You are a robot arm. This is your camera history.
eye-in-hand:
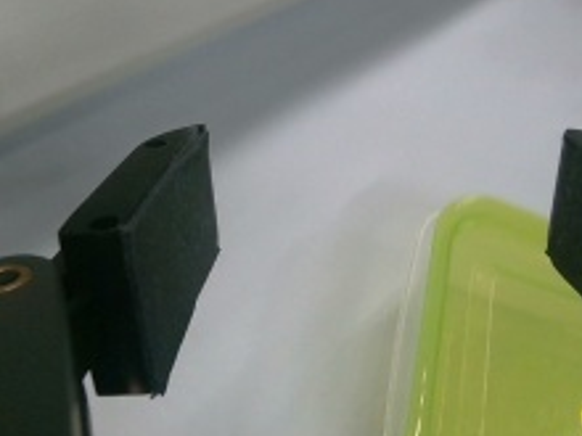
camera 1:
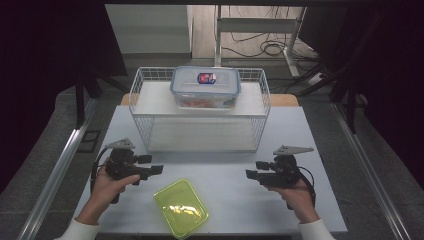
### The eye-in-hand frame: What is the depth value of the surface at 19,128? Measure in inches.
I'd say 8.5in.

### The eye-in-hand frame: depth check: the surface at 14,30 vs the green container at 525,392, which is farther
Farther: the surface at 14,30

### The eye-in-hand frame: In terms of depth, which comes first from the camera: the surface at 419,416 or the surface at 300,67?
Going with the surface at 419,416.

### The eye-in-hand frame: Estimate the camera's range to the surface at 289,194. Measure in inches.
The depth is 9.4in.

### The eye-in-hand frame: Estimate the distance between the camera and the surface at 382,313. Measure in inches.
About 8.9in.

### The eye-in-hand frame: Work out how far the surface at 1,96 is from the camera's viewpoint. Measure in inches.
Estimated at 8.3in.

